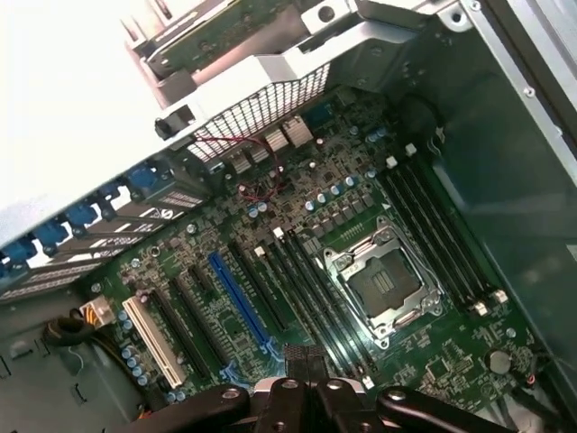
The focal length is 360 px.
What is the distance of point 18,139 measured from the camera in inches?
13.16

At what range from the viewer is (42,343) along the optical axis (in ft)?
0.836

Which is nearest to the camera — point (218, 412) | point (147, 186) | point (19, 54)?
point (218, 412)

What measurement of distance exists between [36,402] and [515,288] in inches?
14.66

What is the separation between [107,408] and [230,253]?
15.4 centimetres

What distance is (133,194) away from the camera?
0.692 feet

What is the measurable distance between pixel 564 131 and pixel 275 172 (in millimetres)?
203

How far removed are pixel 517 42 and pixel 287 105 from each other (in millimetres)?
149

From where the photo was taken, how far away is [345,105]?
301 mm

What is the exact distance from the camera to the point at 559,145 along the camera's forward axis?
17.1cm

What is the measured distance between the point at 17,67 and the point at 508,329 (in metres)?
0.521

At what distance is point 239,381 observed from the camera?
0.310m

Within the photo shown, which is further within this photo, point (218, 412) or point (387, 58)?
point (387, 58)

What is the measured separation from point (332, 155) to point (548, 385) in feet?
0.975

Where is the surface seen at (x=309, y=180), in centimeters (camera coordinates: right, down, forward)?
(2.0, -3.6, 32.2)

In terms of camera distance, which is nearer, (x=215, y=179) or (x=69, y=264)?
(x=69, y=264)

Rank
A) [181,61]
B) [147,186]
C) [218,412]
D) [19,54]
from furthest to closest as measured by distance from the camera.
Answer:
[19,54]
[181,61]
[147,186]
[218,412]

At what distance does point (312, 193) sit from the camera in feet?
1.055

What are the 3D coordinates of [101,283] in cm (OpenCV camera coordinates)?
(-17.0, 5.7, 32.1)

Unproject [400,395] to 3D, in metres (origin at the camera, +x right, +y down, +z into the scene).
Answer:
(0.031, 0.048, 0.098)

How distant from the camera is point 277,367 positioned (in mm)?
316

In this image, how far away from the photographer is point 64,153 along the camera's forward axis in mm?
334
